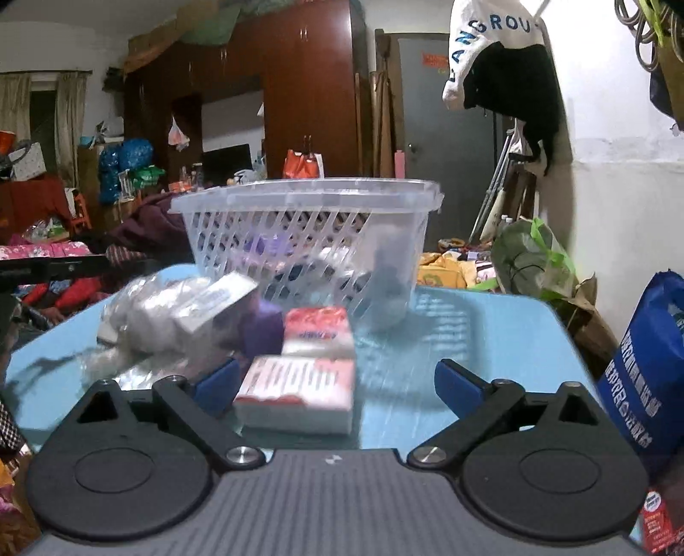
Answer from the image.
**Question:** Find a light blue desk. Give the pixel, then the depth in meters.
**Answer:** (470, 325), 0.301 meters

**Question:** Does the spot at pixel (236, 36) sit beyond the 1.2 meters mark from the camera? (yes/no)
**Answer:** yes

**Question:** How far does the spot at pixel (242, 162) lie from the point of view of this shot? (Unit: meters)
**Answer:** 2.767

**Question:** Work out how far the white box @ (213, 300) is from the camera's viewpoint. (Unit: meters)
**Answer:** 0.209

